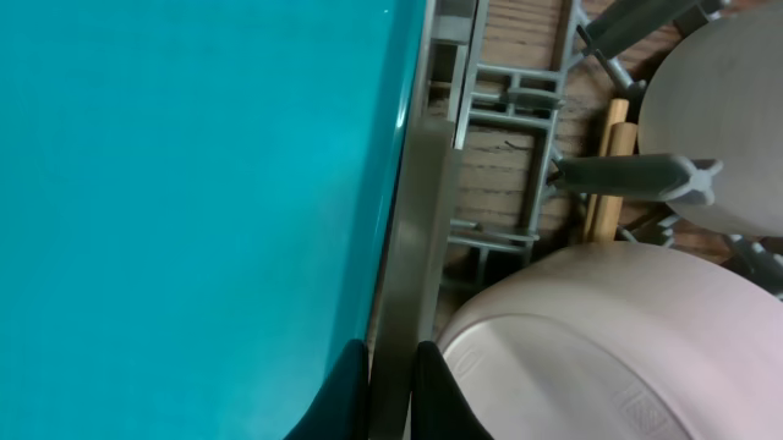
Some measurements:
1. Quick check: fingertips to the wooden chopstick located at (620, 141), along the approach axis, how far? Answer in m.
approx. 0.075 m
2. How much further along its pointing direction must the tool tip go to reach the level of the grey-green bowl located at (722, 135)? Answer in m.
approx. 0.036 m
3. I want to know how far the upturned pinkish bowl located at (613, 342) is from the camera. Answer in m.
approx. 0.088 m
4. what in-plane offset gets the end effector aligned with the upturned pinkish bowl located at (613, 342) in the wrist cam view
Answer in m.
right: 0.050 m, then up: 0.009 m
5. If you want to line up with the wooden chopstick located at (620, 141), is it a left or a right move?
right
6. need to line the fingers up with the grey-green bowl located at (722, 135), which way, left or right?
right
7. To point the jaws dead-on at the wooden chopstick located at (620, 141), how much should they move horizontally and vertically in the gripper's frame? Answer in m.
right: 0.087 m, then up: 0.036 m
